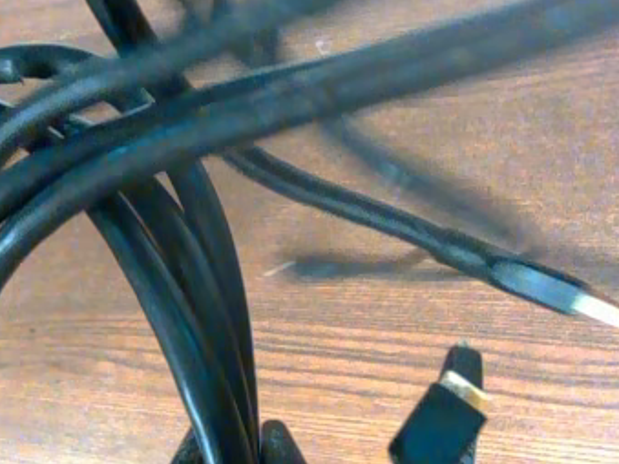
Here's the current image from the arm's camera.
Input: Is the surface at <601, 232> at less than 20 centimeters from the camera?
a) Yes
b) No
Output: b
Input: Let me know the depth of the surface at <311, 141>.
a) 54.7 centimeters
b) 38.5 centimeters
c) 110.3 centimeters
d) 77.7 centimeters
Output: b
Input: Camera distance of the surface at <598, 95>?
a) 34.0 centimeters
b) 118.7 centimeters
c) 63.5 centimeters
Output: a
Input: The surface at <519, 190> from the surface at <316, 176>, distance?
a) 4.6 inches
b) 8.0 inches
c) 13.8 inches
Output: a
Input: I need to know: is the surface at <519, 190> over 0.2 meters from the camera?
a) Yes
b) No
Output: a
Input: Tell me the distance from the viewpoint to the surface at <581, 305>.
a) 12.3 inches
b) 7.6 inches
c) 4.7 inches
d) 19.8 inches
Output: a
